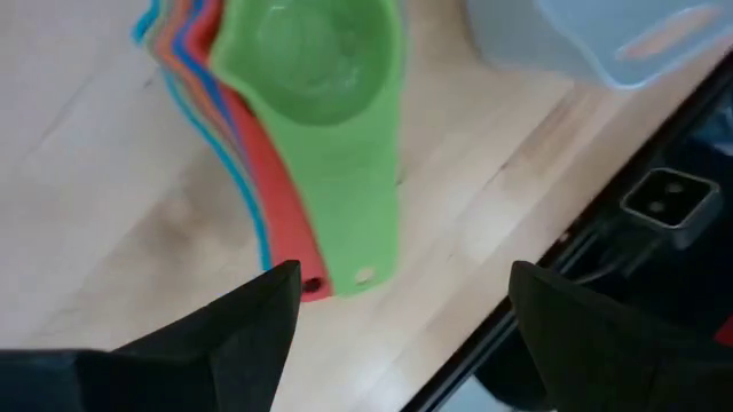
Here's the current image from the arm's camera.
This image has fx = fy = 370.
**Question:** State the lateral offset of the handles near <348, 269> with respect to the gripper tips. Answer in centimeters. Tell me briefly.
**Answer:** About 1.9 centimetres to the left.

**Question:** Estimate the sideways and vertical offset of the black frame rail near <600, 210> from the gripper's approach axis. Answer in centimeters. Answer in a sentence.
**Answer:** It's 17.3 centimetres to the right and 4.4 centimetres down in the gripper's frame.

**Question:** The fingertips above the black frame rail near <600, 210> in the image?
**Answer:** No.

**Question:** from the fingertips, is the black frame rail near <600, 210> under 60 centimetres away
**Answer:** Yes.

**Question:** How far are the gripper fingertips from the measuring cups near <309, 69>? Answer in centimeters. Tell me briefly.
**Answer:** It's 7.3 centimetres.

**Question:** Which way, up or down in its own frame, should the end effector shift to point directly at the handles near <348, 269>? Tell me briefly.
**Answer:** It's down in the gripper's frame.

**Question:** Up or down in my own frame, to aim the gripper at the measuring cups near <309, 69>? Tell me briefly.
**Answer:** The gripper should go up.

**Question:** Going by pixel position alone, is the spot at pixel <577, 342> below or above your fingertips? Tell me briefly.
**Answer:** The spot at pixel <577, 342> appears below the fingertips in the photo.

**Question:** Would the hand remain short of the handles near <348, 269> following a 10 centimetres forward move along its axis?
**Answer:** No.

